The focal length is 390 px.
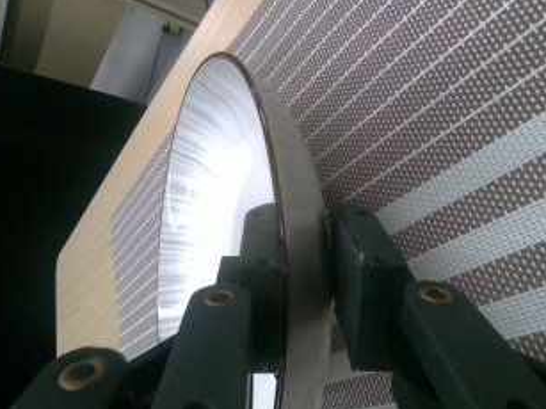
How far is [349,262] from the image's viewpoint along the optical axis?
0.266ft

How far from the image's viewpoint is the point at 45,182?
128.9 cm

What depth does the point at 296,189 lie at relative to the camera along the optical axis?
0.302 feet

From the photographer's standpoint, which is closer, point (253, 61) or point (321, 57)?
point (321, 57)

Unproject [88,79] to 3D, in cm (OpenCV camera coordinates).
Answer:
(-78.3, -53.2, 162.8)

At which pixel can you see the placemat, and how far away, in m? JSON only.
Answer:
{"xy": [518, 127], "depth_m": 0.121}

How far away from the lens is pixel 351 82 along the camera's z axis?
0.571 ft

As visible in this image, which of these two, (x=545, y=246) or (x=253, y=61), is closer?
(x=545, y=246)

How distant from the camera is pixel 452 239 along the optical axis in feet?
0.439

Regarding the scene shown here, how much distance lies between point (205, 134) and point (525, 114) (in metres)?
0.143

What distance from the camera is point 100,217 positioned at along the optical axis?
1.459 ft

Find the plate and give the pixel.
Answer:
(224, 171)

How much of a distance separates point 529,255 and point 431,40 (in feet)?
0.279

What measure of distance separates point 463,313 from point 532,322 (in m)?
0.072

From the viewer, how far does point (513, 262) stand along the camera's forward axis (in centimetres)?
11.9

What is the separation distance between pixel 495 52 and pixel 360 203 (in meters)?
0.072

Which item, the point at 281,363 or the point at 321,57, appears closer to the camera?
the point at 281,363

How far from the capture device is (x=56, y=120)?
50.84 inches

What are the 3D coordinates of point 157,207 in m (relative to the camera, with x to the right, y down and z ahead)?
(-0.098, 0.002, 0.326)
